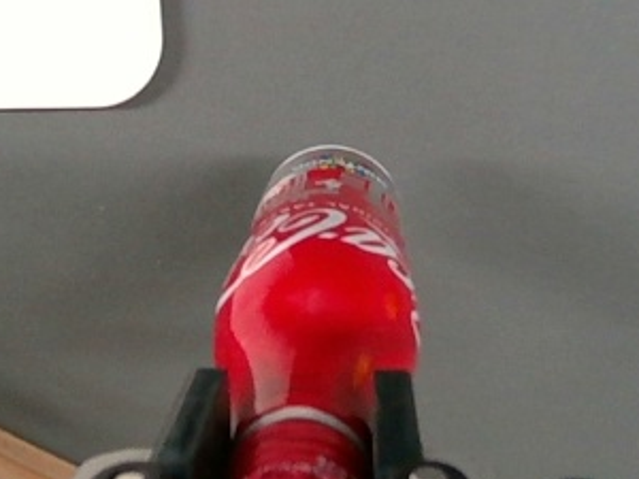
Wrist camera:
<question>What's the depth of the point at <179, 24> in this frame?
A) 27.3 centimeters
B) 39.7 centimeters</question>
<answer>B</answer>
<question>Of the coke bottle seen at <312, 316> and the point at <427, 179>, which one is farther from the camera?
A) the point at <427, 179>
B) the coke bottle seen at <312, 316></question>
<answer>A</answer>
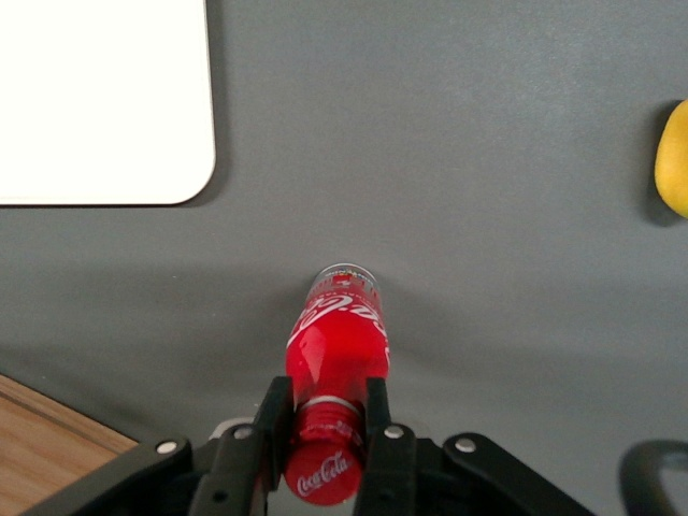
<question>What's the depth of the tray seen at <102, 102> in this frame?
A) 28.3 centimeters
B) 57.2 centimeters
C) 40.3 centimeters
D) 81.3 centimeters</question>
<answer>A</answer>
<question>Of the bottle seen at <335, 348> and the point at <58, 290>, which one is farther from the camera?
A) the point at <58, 290>
B) the bottle seen at <335, 348></question>
<answer>A</answer>
